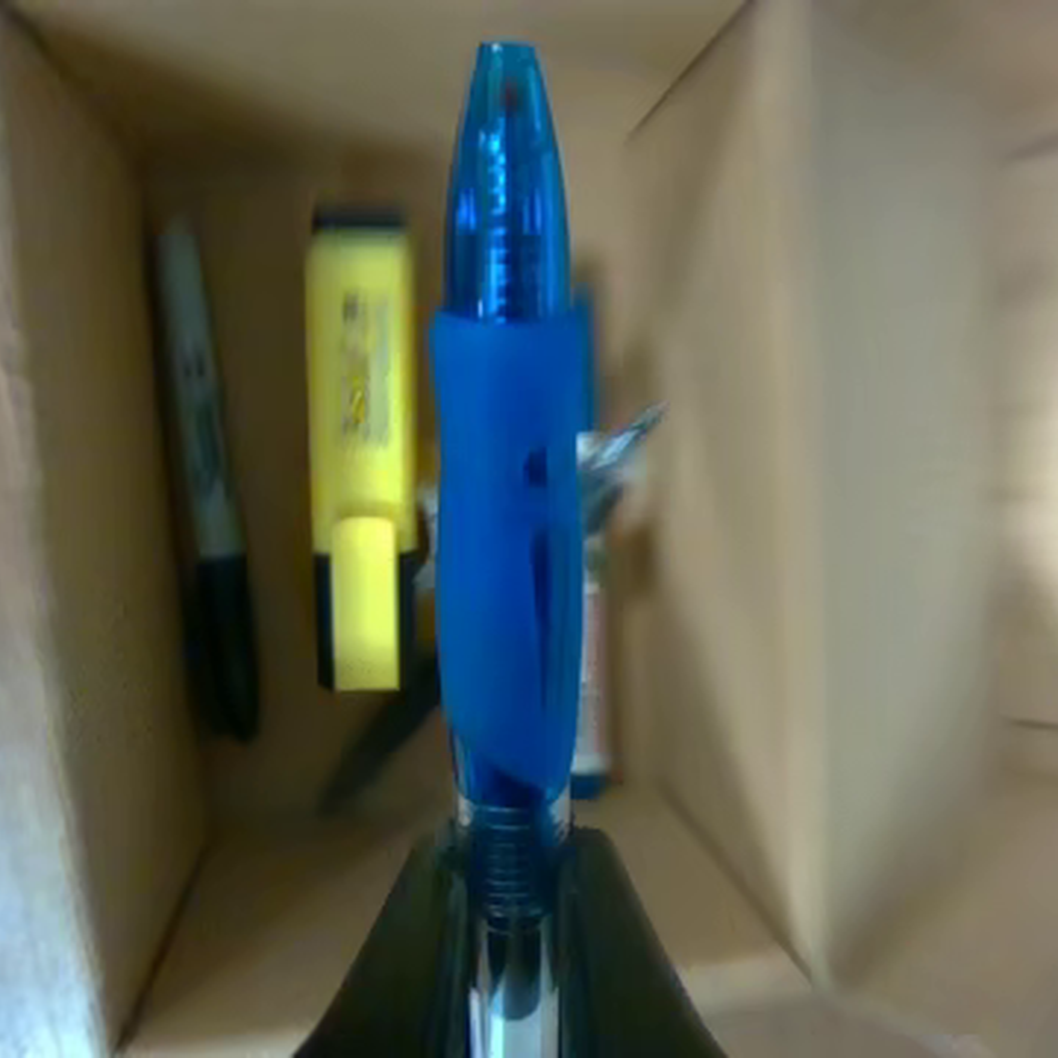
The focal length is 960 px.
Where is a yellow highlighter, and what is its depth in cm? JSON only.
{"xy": [362, 357], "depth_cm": 23.1}
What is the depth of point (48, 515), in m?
0.168
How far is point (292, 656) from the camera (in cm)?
26.7
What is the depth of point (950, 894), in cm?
30.7
